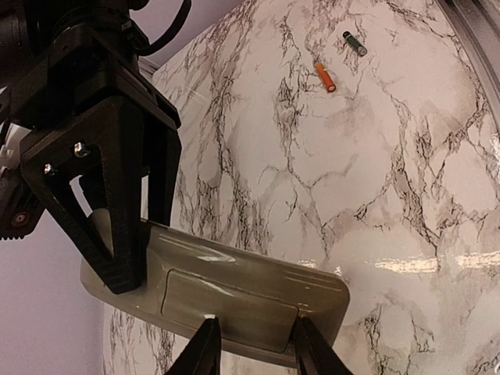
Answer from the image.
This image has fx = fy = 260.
Is the Euclidean distance from the gripper fingertips to the dark green battery at 360,48 greater than 5 inches?
[A] No
[B] Yes
B
Which horizontal direction in the frame should the gripper slide to line up with the orange-red battery at 325,77?
[A] left
[B] right
B
